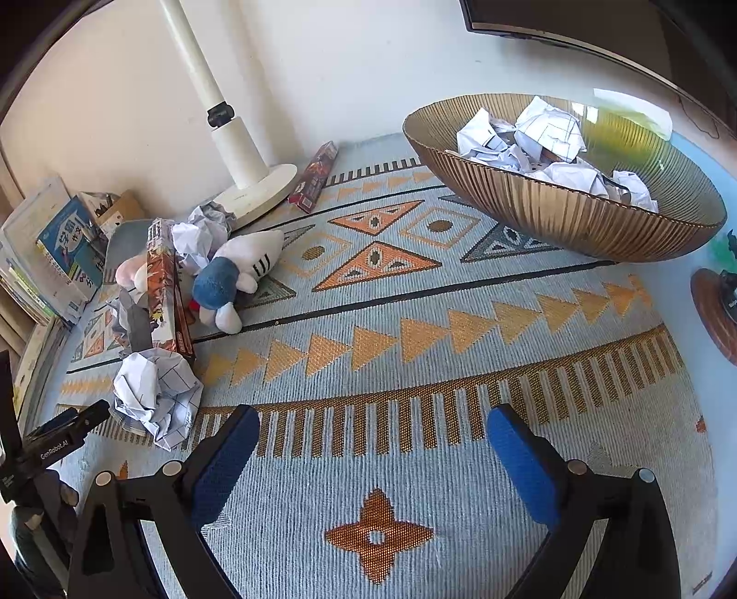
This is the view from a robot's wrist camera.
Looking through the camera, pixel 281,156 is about 14.3 inches away.
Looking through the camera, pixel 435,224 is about 7.9 inches away.
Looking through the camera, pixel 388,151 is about 12.3 inches away.
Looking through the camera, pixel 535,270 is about 6.0 inches away.
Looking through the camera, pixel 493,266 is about 6.4 inches away.
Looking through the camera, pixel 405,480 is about 4.2 inches away.
